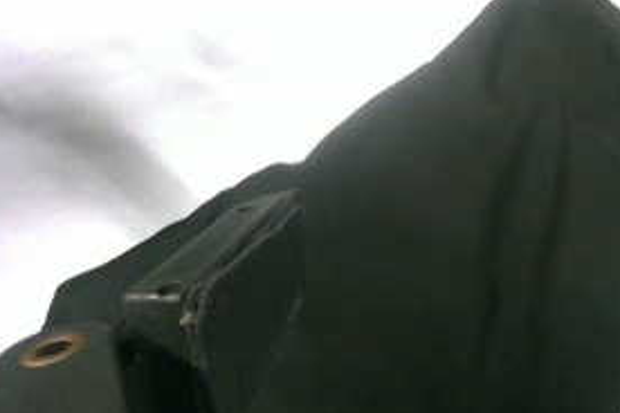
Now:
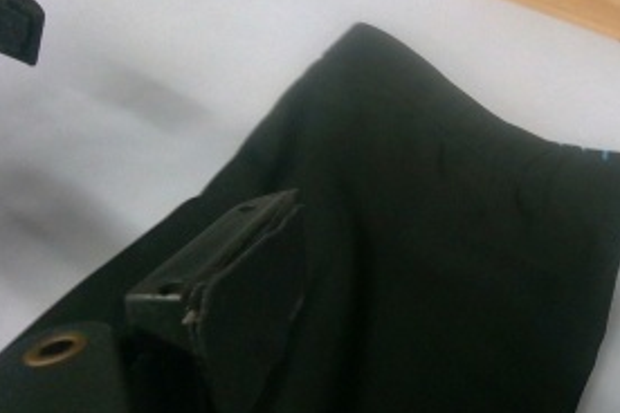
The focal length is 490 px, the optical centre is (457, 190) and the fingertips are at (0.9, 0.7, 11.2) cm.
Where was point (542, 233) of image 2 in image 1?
out of view
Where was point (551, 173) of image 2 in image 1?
out of view
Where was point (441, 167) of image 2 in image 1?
[610, 55]
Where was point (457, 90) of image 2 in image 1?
[619, 7]
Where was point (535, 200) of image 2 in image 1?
out of view
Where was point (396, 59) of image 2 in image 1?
out of view
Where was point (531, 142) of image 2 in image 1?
out of view
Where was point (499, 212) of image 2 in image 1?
out of view
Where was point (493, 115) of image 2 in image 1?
out of view
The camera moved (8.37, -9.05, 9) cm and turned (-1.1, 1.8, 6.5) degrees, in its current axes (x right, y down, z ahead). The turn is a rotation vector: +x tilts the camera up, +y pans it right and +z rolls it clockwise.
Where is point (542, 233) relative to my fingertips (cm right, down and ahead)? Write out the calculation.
Match in image 1: out of view, so can't triangulate
Depth ≈ 19.9 cm
Right of the camera = (x - centre x) · depth / focal length = (542 - 457) · 19.9 / 490 = 3.5 cm
Down from the camera = (y - centre y) · depth / focal length = (233 - 190) · 19.9 / 490 = 1.7 cm
From the fingertips = (right, down, depth) - fingertips = (3.5, 1.7, 19.9) - (0.9, 0.7, 11.2) = (2.6, 1.0, 8.7) cm
Between the fingers? no
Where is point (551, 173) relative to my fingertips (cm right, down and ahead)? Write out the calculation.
Match in image 1: out of view, so can't triangulate
Depth ≈ 21.2 cm
Right of the camera = (x - centre x) · depth / focal length = (551 - 457) · 21.2 / 490 = 4.1 cm
Down from the camera = (y - centre y) · depth / focal length = (173 - 190) · 21.2 / 490 = -0.7 cm
From the fingertips = (right, down, depth) - fingertips = (4.1, -0.7, 21.2) - (0.9, 0.7, 11.2) = (3.2, -1.4, 10.0) cm
Between the fingers? no
